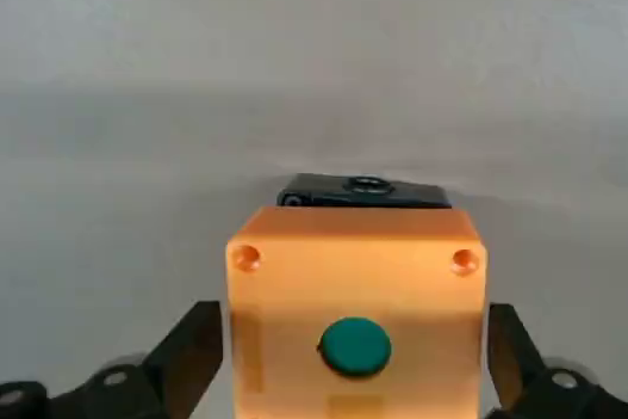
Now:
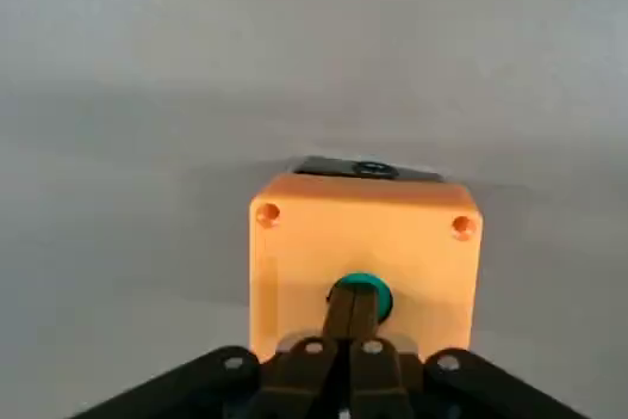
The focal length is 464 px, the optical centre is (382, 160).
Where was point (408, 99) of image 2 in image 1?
[402, 108]
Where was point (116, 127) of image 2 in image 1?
[91, 150]
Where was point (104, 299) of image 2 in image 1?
[88, 332]
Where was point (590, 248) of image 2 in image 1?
[605, 260]
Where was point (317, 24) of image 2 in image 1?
[301, 31]
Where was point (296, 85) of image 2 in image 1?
[281, 98]
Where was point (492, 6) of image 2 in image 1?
[490, 4]
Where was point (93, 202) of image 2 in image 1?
[71, 231]
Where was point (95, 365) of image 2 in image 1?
hidden
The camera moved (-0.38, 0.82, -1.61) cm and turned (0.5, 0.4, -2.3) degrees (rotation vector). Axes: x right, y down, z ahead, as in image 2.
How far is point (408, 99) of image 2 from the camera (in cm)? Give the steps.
Same point in image 1: (402, 108)
Lens distortion: small
Corrected for the turn = (402, 108) rotated by (-0.5, -0.4, 2.3) degrees = (401, 113)
Parallax in y = 113 - 99 = 14 px
Pixels from centre = 113 - 160 = -47 px
Depth = (focal length * move down - pixels from centre * move ahead) / parallax = (464 * 0.82 - (-47) * (-1.61)) / 14 = (380.48 - 75.67) / 14 = 304.81 / 14 = 21.8 cm
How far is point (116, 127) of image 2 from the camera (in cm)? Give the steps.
Same point in image 1: (91, 150)
Lens distortion: small
Corrected for the turn = (91, 150) rotated by (-0.5, -0.4, 2.3) degrees = (87, 142)
Parallax in x = 87 - 116 = -29 px
Pixels from centre = 87 - 382 = -295 px
Depth = (focal length * move right - pixels from centre * move ahead) / parallax = (464 * (-0.38) - (-295) * (-1.61)) / (-29) = (-176.32 - 474.95) / (-29) = -651.27 / (-29) = 22.5 cm
